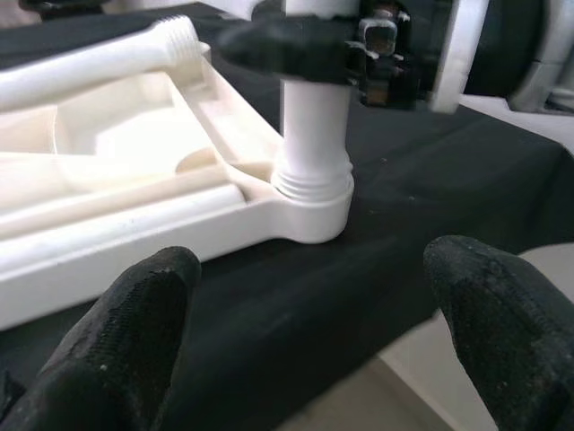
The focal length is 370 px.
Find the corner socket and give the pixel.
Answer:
(310,193)

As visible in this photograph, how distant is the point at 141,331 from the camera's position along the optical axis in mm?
64

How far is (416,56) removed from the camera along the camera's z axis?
11.6cm

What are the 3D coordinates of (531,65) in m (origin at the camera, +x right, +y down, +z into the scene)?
(0.080, -0.049, 0.119)

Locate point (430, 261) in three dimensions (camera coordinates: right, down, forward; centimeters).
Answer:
(3.3, 1.1, 8.4)

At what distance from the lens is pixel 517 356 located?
0.206 ft

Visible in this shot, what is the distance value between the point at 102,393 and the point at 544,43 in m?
0.149

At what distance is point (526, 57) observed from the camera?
0.388 ft

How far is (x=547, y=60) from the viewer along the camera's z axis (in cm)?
11.7

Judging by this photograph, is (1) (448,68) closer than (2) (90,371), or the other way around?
(2) (90,371)

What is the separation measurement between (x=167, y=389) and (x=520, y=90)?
141 millimetres

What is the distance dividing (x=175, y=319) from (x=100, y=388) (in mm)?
19

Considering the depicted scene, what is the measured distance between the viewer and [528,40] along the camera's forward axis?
4.57 inches

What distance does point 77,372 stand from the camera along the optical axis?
0.172 ft

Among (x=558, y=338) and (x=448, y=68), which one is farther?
(x=448, y=68)

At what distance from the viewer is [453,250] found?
3.12 inches

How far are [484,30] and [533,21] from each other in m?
0.017

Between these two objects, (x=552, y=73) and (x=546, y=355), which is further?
(x=552, y=73)
